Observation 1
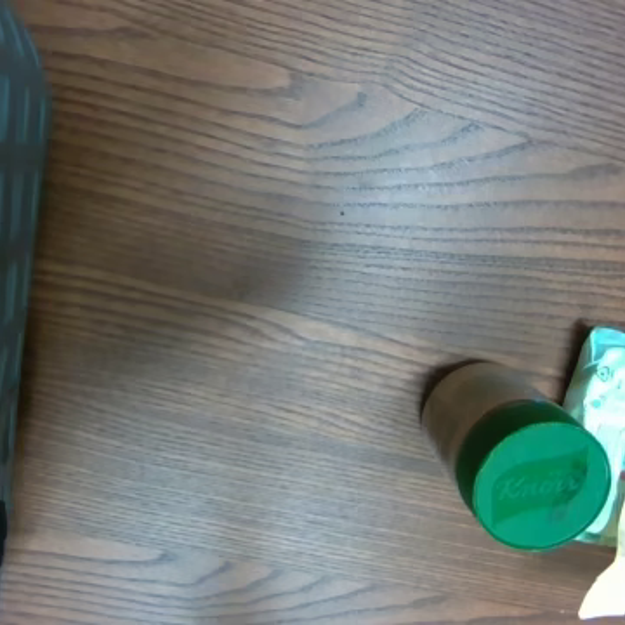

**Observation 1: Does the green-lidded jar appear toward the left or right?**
right

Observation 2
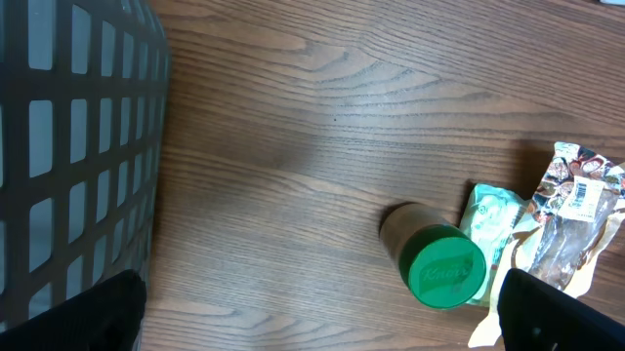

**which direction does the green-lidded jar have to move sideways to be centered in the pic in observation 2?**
left

